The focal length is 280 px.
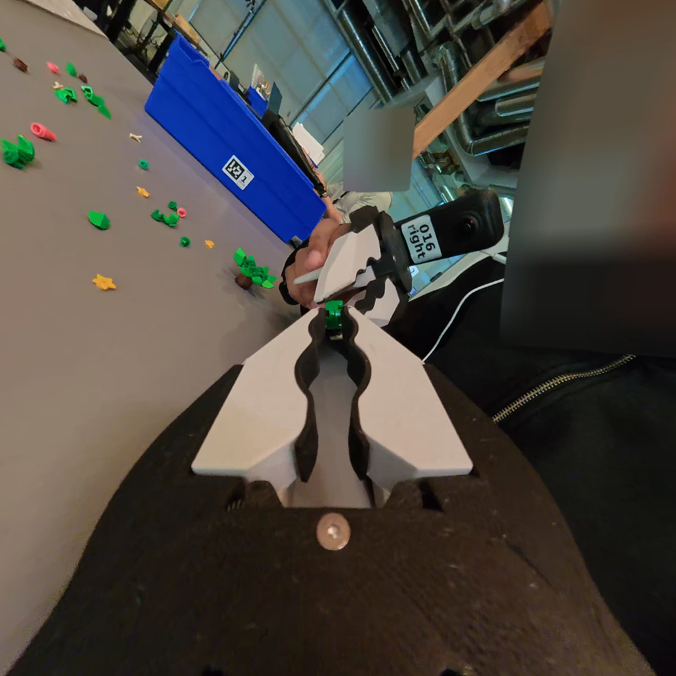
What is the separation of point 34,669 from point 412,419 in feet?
0.25

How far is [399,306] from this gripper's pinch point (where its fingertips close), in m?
0.10

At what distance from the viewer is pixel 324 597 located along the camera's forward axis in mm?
43

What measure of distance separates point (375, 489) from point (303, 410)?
18.3cm

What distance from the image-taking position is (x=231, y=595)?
43 millimetres

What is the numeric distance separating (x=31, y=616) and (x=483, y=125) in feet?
14.79

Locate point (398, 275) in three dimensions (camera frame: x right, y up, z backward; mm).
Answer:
(51, 53, -241)

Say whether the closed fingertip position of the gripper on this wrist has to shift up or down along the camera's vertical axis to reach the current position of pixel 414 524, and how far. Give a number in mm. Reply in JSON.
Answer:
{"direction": "down", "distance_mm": 48}

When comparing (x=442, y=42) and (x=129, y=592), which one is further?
(x=442, y=42)

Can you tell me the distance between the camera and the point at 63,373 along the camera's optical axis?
4.48 inches

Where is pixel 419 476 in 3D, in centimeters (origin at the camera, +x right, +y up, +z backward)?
(1.8, -3.1, -6.4)

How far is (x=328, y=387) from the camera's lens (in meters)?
0.29

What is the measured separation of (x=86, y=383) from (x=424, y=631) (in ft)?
0.47

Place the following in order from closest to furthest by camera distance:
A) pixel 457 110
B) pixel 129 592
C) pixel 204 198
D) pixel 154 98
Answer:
pixel 129 592
pixel 204 198
pixel 154 98
pixel 457 110

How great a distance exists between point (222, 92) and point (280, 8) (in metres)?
7.06

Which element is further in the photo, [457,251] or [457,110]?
[457,110]

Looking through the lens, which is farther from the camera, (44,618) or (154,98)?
(154,98)

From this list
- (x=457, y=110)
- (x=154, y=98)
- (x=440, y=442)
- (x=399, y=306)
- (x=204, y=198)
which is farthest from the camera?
(x=457, y=110)

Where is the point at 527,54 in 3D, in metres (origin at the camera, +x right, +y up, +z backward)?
(1.690, 2.532, -2.529)

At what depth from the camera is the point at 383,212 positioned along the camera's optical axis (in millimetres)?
237

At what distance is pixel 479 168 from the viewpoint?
3.87 metres

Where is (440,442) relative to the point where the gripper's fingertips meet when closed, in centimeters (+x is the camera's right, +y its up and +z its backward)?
(2.5, -4.0, 8.3)

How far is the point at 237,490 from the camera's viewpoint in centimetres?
6.0

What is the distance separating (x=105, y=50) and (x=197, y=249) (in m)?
0.45

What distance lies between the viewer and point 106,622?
4.0 centimetres

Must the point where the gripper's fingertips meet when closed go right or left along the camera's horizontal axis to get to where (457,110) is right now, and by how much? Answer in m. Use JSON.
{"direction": "right", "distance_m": 1.049}

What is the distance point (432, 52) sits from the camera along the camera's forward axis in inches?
136.35
